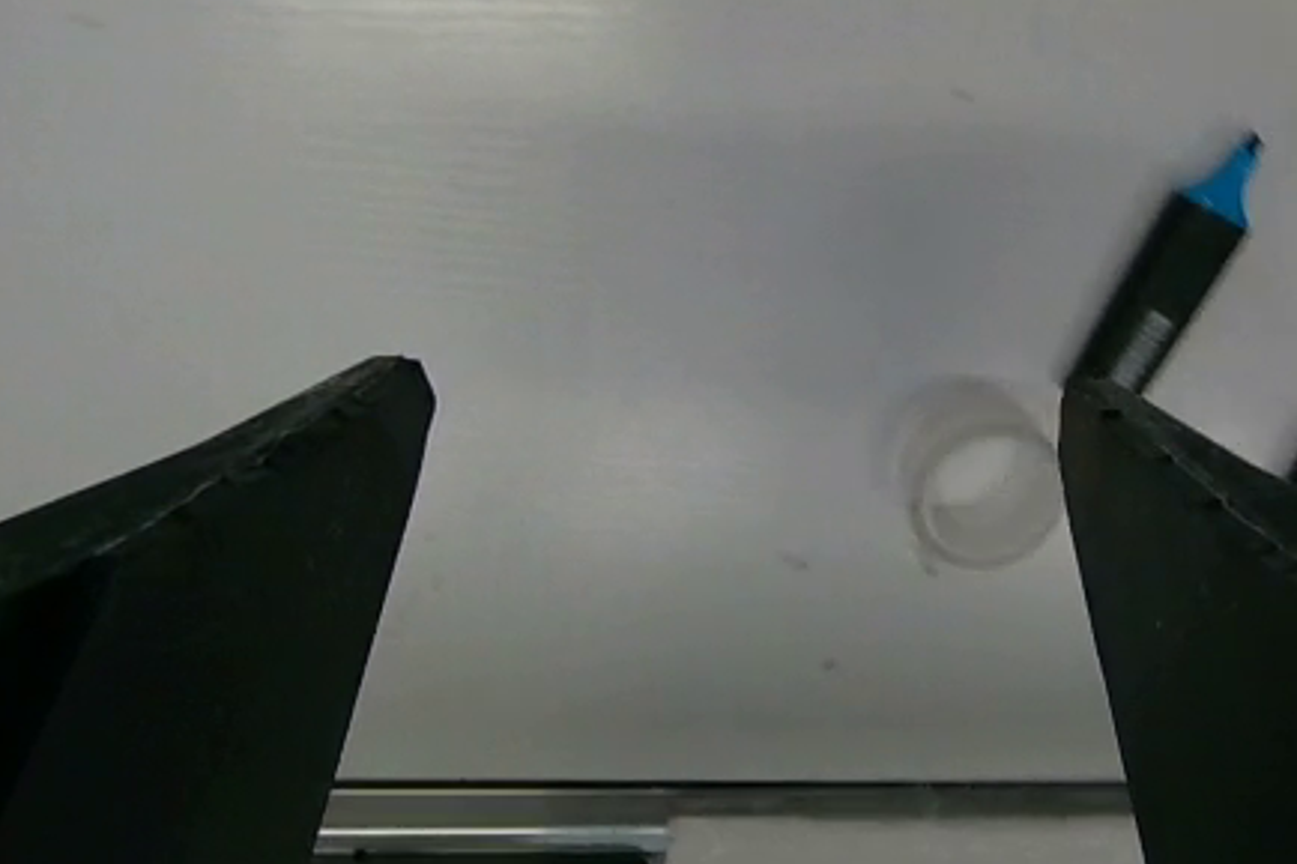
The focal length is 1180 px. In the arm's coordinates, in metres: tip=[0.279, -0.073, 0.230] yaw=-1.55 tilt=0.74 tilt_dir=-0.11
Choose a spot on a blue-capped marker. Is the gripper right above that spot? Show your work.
Blue-capped marker: at (1196, 234)
Where the gripper would land: (686, 211)
Error right in the image ~ 0.156 m
Error up in the image ~ -0.006 m
Image right, in the arm's axes = (cos(yaw), sin(yaw)) = (cos(-1.55), sin(-1.55)) = (0.021, -1.000)
Image up, in the arm's axes = (-sin(yaw), cos(yaw)) = (1.000, 0.021)
Move = error right * image right + error up * image up = 0.156 * (0.021, -1.000) + (-0.006) * (1.000, 0.021) = (-0.003, -0.156) m
Goal = tip + move = (0.279, -0.073) + (-0.003, -0.156) = (0.276, -0.229) m
Length of the move = sqrt((-0.003)**2 + (-0.156)**2) = 0.156 m
Lined up (within 0.02 m)? 0.156 >= 0.02, so no
